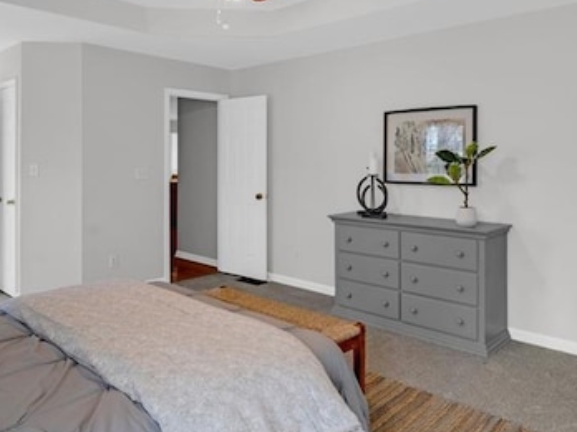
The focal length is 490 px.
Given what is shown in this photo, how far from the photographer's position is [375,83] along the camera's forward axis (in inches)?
172

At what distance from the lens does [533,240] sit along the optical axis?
3531mm

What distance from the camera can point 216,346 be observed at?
70.6 inches

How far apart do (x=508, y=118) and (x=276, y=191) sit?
2.57 m

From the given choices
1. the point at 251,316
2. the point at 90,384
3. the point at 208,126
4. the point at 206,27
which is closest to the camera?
the point at 90,384

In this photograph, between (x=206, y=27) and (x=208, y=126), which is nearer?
(x=206, y=27)

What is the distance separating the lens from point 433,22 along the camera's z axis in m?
3.68

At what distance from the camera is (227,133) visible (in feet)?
18.5

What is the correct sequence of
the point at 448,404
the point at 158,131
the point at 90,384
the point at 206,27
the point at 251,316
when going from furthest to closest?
the point at 158,131, the point at 206,27, the point at 448,404, the point at 251,316, the point at 90,384

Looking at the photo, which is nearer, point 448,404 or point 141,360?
point 141,360

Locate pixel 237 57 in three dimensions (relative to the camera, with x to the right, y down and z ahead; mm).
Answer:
(-511, -1637, 4955)

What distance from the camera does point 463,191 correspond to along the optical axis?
382cm

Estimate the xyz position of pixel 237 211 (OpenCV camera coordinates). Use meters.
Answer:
(-0.56, -0.07, 5.65)

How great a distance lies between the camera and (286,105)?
5150mm

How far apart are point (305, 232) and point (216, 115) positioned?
6.53 ft

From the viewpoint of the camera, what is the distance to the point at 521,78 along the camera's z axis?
3.48 meters

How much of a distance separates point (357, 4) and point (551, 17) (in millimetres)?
1377

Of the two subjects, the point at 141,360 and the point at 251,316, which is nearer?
the point at 141,360

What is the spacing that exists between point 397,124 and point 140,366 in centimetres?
323

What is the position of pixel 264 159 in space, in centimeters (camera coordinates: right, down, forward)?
(-25, -62, 533)

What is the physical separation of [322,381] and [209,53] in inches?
152

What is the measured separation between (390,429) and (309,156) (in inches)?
119

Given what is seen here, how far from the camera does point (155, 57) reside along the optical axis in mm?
4995
